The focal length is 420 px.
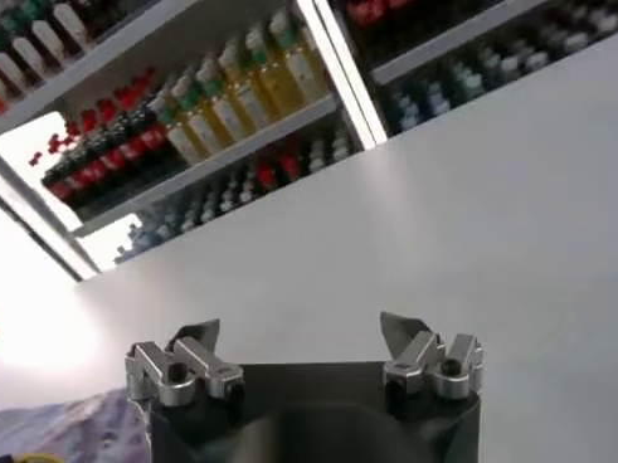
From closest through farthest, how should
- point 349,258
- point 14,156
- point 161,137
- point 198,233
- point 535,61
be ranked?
point 349,258, point 198,233, point 535,61, point 161,137, point 14,156

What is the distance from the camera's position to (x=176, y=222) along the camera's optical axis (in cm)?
128.9

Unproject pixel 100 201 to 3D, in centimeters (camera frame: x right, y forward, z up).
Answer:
(-62.4, 121.5, 8.8)

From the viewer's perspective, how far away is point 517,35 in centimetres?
110.5

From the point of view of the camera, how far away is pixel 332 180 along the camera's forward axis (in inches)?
19.72

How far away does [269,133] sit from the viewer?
1049mm

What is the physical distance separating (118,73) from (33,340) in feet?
3.365

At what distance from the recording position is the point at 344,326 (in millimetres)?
318

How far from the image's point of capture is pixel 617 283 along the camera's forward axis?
0.240 meters

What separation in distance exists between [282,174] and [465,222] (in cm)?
86.9

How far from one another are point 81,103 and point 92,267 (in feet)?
3.544

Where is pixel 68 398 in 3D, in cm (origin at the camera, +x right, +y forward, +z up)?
(-25.7, 42.9, -17.8)

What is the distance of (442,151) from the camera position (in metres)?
0.433

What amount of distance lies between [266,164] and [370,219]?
83.6cm

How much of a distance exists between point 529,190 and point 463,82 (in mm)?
770

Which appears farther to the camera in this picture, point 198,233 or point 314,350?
point 198,233

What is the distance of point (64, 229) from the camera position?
2.062 metres

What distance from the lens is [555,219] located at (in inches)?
11.71

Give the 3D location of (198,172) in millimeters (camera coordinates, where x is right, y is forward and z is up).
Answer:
(-299, 1111, 157)

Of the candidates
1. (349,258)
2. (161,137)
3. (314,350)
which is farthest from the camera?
(161,137)

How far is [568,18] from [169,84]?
101.2 centimetres

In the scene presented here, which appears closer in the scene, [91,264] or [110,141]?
[110,141]

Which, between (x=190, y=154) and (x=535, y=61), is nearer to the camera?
(x=535, y=61)
